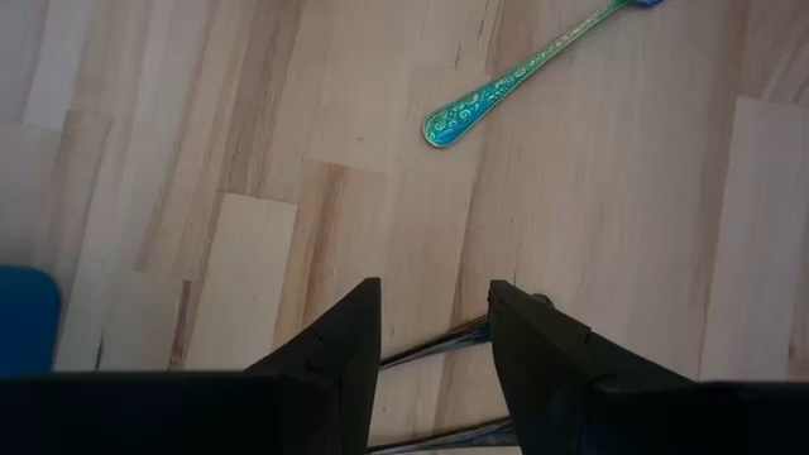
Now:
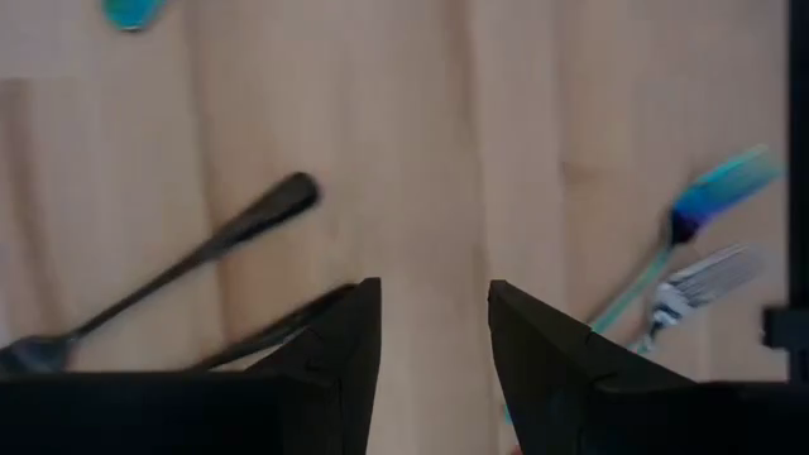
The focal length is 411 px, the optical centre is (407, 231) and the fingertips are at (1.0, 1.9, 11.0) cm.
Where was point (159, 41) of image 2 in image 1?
[459, 158]
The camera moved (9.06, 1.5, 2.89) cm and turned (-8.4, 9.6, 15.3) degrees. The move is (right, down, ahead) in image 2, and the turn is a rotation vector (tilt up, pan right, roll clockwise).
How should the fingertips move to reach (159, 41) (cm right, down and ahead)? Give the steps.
Match in image 1: (459, 158)
Lens distortion: small
Corrected for the turn = (459, 158) rotated by (8.4, -9.6, -15.3) degrees = (361, 92)
Disparity in x = 361 - 159 = 202 px
Pixels from centre = 361 - 407 = -46 px
Depth = (focal length · move right - pixels from centre · move ahead) / disparity = (411 · 9.06 - (-46) · 2.89) / 202 = (3723.66 - (-132.94)) / 202 = 3856.6 / 202 = 19.1 cm
Right of the camera ≈ -11.7 cm
Down from the camera ≈ -9.0 cm
Offset = (right, down, depth) - fingertips = (-11.7, -9.0, 19.1) - (1.0, 1.9, 11.0) = (-12.7, -10.9, 8.1) cm
Between the fingers? no
